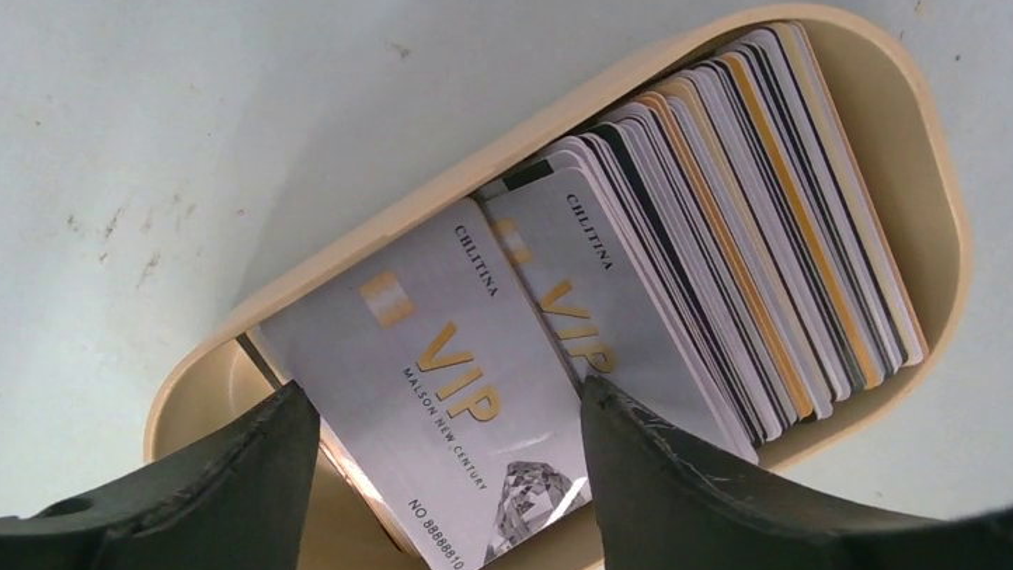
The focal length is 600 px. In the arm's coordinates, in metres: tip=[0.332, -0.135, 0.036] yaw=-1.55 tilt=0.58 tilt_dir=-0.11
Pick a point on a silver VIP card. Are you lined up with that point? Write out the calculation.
Silver VIP card: pixel (414, 347)
Spot straight below the gripper: (450, 392)
Error right in the picture ~ -0.009 m
Error up in the picture ~ 0.014 m
Picture right, in the arm's axes = (cos(yaw), sin(yaw)) = (cos(-1.55), sin(-1.55)) = (0.021, -1.000)
Picture up, in the arm's axes = (-sin(yaw), cos(yaw)) = (1.000, 0.021)
Move = error right * picture right + error up * picture up = -0.009 * (0.021, -1.000) + 0.014 * (1.000, 0.021) = (0.014, 0.009) m
Goal = tip + move = (0.332, -0.135) + (0.014, 0.009) = (0.346, -0.126) m
Distance to move = sqrt(0.014**2 + 0.009**2) = 0.017 m
Lined up (within 0.02 m)? 0.017 < 0.02, so yes
